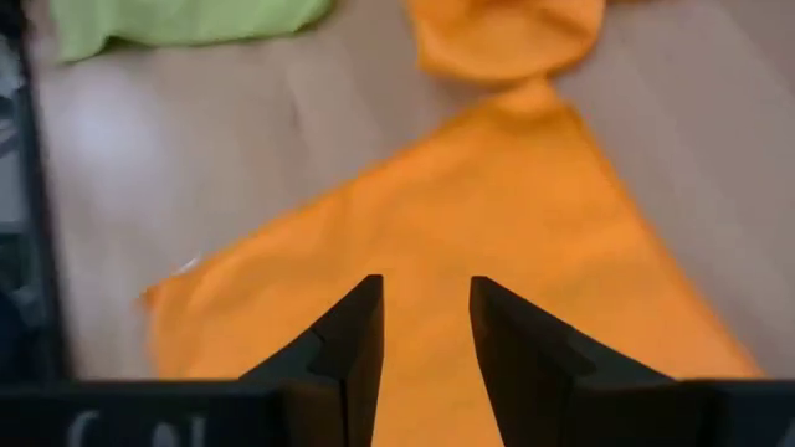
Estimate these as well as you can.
* **the fluffy lime green microfiber towel near x=150, y=22 depth (from camera):** 315 millimeters.
* **Up/down (gripper camera) from the gripper axis to the fluffy lime green microfiber towel near x=150, y=22:** Up.
* **the fluffy lime green microfiber towel near x=150, y=22 left or right of hand:** Left.
